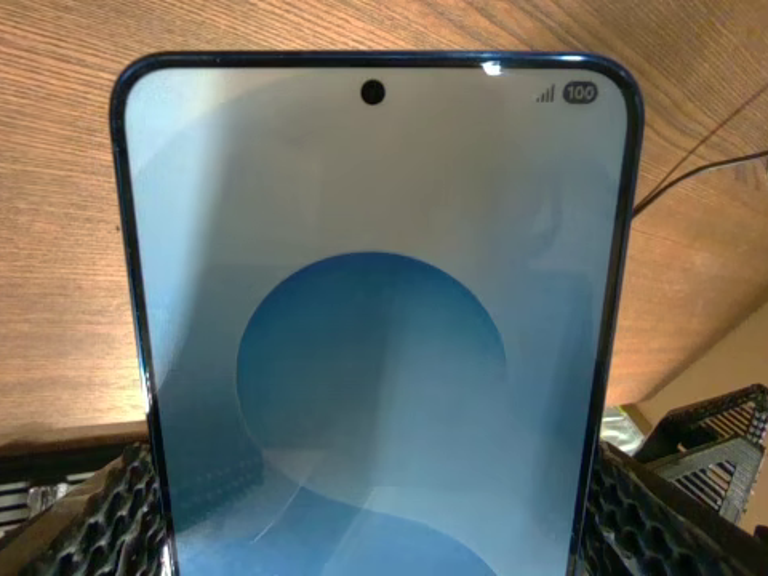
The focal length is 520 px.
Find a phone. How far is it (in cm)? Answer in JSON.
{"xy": [378, 197], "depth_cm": 7.5}
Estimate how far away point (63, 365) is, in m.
0.285
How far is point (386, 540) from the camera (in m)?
0.091
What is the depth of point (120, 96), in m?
0.071
